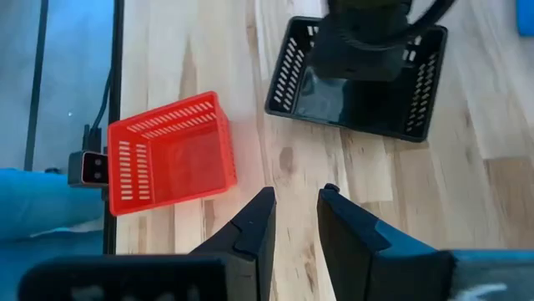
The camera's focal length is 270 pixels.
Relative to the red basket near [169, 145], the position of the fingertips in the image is lower.
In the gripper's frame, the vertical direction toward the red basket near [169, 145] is down.
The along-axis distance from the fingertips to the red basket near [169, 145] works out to 25.4 centimeters.
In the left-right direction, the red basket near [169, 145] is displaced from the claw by 15.1 centimeters to the left.
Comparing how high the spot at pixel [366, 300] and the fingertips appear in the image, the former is lower.
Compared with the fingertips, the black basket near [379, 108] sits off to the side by 10.8 centimeters to the right.
